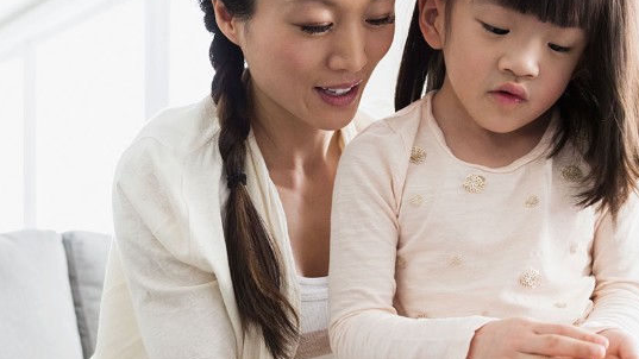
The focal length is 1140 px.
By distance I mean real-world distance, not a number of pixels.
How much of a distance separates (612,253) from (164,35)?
4.57m

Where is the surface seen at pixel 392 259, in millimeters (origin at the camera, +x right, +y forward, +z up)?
(77, 1227, -86)

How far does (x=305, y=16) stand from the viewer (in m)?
1.25

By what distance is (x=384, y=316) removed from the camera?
44.4 inches

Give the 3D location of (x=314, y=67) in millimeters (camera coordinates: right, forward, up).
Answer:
(-6, 1260, 122)

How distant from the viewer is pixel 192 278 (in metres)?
1.23

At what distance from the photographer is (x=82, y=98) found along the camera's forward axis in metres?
6.45

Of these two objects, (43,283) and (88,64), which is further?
(88,64)

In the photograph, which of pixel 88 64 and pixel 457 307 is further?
pixel 88 64

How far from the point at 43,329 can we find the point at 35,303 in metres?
0.06

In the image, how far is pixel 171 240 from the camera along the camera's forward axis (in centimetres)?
121

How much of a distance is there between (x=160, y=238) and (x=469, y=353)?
0.37 m

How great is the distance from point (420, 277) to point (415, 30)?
334 millimetres

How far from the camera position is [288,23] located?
126 centimetres

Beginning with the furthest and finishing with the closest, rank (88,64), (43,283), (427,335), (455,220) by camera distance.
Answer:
1. (88,64)
2. (43,283)
3. (455,220)
4. (427,335)

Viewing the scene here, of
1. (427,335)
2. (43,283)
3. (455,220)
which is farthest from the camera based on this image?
(43,283)

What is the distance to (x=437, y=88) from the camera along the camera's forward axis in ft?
4.63

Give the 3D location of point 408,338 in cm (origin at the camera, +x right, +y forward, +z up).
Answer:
(8, 107, -15)

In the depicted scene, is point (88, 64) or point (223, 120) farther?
point (88, 64)

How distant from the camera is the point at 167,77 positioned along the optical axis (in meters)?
5.61

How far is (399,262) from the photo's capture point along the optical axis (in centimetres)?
127

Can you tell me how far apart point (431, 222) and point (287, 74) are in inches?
9.0

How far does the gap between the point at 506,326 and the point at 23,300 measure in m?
1.43
